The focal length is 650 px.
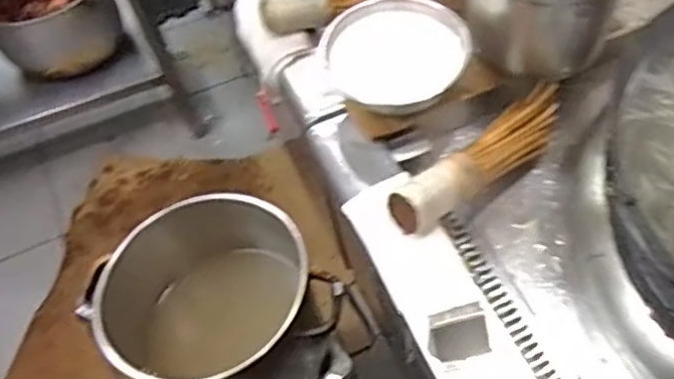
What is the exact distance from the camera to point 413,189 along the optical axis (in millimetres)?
686

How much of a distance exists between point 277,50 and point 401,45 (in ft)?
0.66

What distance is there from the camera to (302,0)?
0.88 metres

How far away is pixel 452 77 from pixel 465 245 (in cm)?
19.4

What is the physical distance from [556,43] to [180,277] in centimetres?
66.3

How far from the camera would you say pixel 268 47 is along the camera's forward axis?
885 millimetres

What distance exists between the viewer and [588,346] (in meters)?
0.67

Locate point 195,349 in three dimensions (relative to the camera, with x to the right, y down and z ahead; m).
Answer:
(-0.214, 0.258, 1.160)

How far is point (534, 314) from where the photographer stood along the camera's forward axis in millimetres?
693

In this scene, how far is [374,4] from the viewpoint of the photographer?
30.82 inches

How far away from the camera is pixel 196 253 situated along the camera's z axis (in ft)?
3.50

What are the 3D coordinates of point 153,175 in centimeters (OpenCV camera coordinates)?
(-44.3, -4.2, 181.8)

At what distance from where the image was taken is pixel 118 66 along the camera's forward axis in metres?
1.75

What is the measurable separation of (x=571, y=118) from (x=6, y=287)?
1.39m

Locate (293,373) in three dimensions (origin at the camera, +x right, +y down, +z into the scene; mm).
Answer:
(-54, 277, 1048)

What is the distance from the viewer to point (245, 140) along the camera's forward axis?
1962 millimetres
